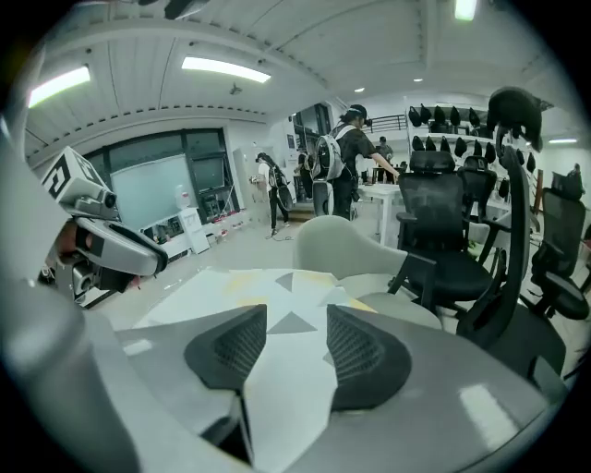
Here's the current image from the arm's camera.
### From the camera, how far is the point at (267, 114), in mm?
3025 mm

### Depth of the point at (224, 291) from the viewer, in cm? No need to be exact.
29 cm

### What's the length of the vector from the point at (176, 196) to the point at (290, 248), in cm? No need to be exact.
220 cm

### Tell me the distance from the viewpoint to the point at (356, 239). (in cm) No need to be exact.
53 cm

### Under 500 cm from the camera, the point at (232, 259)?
yes

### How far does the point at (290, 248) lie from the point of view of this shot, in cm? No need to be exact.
207 cm

